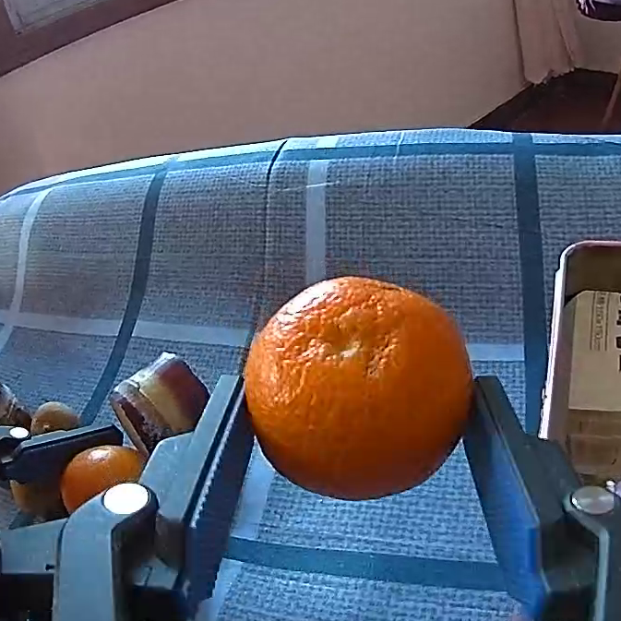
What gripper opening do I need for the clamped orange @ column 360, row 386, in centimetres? 4 cm
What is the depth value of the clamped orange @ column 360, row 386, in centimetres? 10 cm
